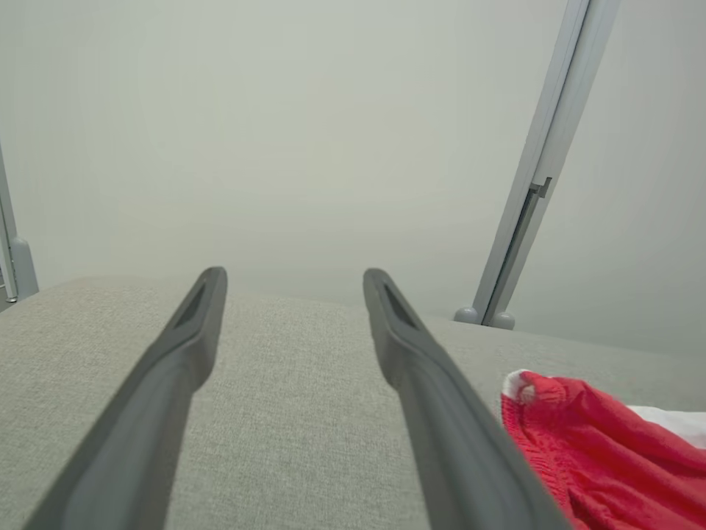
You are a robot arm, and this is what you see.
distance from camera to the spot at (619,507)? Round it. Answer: 23 centimeters
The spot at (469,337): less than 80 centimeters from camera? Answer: yes
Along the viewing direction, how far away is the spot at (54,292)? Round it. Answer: 39 centimeters
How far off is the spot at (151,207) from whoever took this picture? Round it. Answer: 69 centimeters
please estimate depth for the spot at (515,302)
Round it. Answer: 76 centimeters
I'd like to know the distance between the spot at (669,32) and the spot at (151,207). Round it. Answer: 92 centimeters
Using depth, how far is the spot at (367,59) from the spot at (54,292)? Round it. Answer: 56 centimeters
